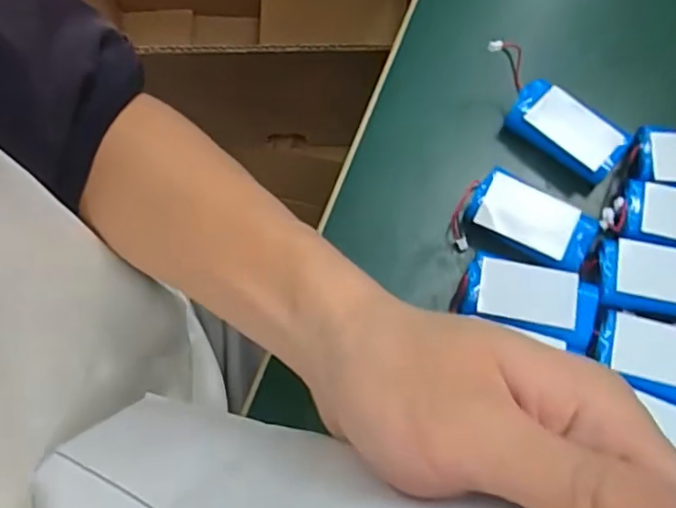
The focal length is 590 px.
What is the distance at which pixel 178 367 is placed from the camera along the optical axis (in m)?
0.415

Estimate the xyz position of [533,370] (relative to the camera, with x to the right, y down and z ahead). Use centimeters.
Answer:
(5.2, 3.1, 15.7)

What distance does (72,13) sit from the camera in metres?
0.306

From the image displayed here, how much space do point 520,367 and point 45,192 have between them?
0.226 metres

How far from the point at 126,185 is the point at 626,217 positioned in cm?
26.6

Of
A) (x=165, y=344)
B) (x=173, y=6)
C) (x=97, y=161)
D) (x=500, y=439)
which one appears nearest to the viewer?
(x=500, y=439)

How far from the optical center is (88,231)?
30.7 cm

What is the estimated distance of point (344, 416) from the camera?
17.6cm

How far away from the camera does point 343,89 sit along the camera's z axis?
28.02 inches

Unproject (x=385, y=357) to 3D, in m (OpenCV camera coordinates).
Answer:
(0.014, 0.030, 0.172)

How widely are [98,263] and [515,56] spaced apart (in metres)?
0.265

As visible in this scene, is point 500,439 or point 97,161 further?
point 97,161

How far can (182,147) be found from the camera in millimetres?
289

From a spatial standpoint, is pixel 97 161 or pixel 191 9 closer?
pixel 97 161

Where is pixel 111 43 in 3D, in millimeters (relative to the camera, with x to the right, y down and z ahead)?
(-122, -114, 320)

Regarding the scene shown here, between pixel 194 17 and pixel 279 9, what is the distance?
0.432ft

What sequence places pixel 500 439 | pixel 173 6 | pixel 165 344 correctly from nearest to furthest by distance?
pixel 500 439 < pixel 165 344 < pixel 173 6

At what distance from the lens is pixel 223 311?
0.870ft

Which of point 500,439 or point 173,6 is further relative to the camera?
point 173,6

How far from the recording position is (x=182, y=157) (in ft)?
0.920

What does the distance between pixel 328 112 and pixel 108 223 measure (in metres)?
0.467

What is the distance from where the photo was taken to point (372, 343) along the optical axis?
0.179 metres

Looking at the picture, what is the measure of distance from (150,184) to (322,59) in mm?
459
